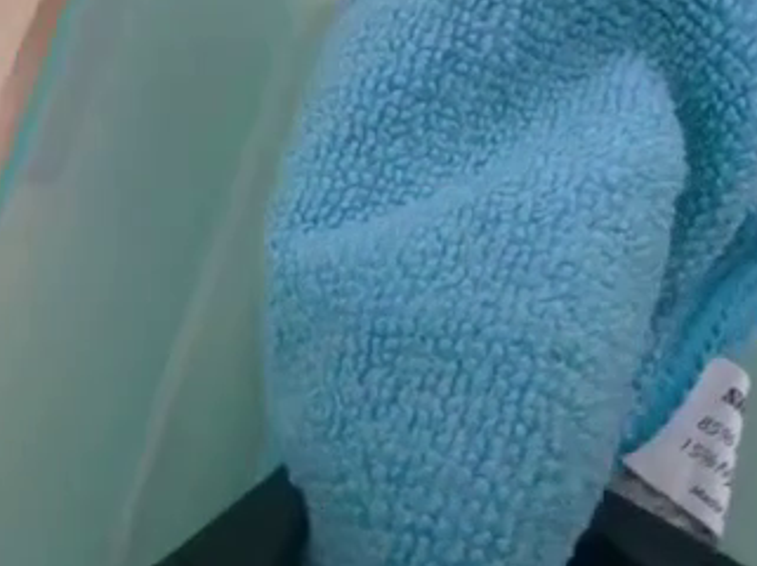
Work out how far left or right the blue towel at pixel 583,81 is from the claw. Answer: Right: 19 mm.
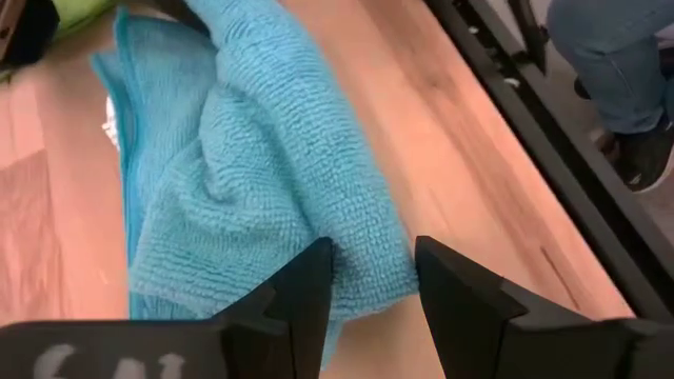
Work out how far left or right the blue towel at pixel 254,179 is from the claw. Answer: Left: 40 mm.
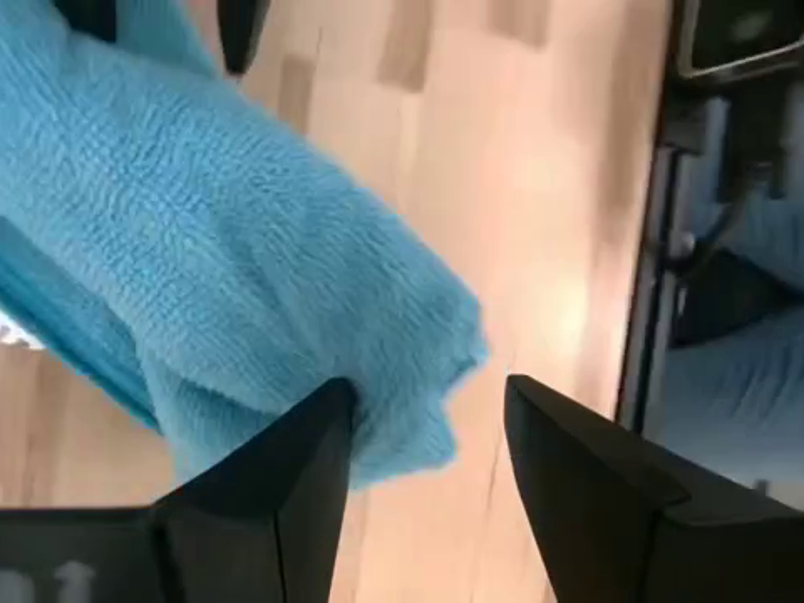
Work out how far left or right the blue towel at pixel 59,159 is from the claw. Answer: Left: 75 mm.
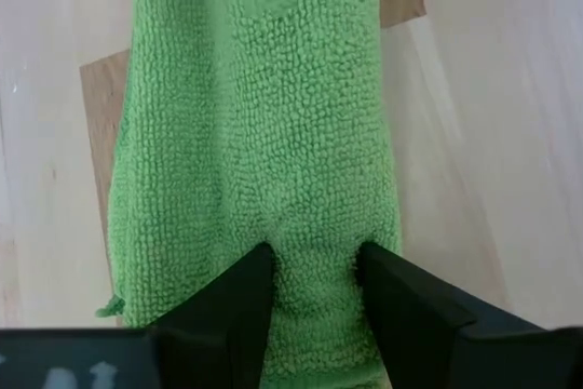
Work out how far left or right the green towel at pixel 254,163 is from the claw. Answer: Left: 18 mm.
